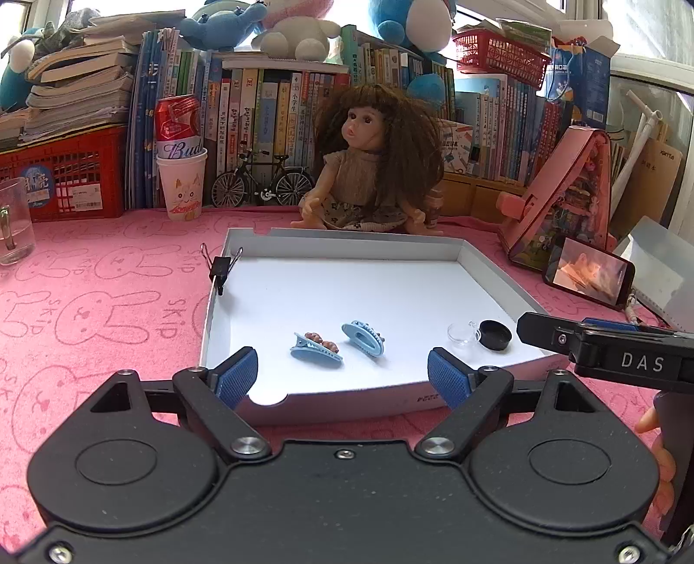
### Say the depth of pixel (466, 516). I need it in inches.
The depth is 1.5 in.

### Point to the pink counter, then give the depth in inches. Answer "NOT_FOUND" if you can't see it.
(109, 313), 9.2 in

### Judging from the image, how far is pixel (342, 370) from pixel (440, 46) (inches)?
The distance is about 25.3 in.

